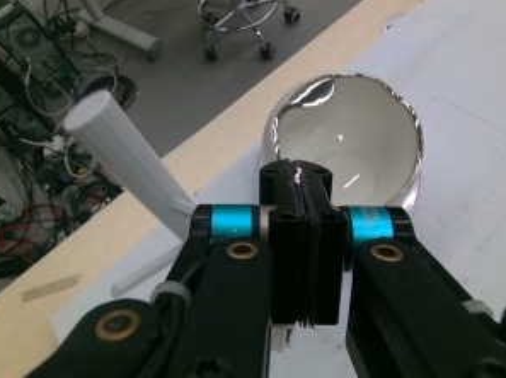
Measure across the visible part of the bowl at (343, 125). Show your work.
Real size ≈ 13.0 cm
Edge pixels: (265, 133), (421, 144)
Apparent size = √((421 - 265)² + (144 - 133)²) = 156 px
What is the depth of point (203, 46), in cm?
154.2
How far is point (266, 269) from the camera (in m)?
0.067
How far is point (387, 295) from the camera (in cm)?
6.1
